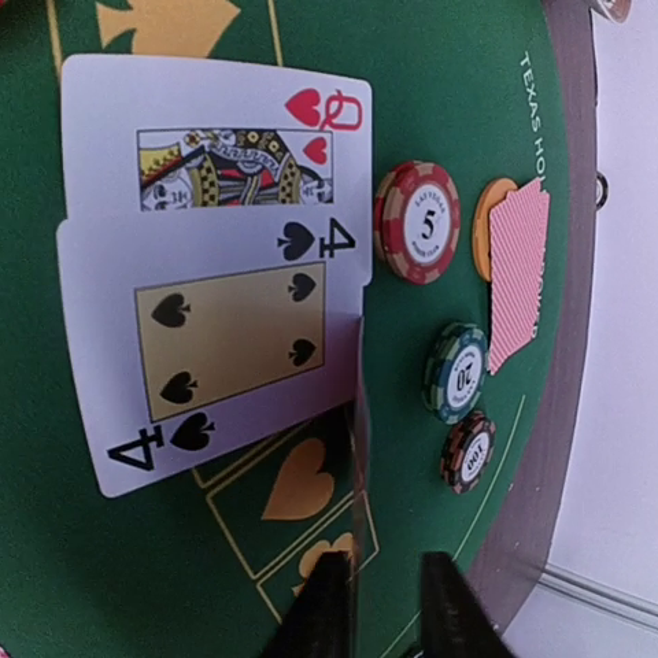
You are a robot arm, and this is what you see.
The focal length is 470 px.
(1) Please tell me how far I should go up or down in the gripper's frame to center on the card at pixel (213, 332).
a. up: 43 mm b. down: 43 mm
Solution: a
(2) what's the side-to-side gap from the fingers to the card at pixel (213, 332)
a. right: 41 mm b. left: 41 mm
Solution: b
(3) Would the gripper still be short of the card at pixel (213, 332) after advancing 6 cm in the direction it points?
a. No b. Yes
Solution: a
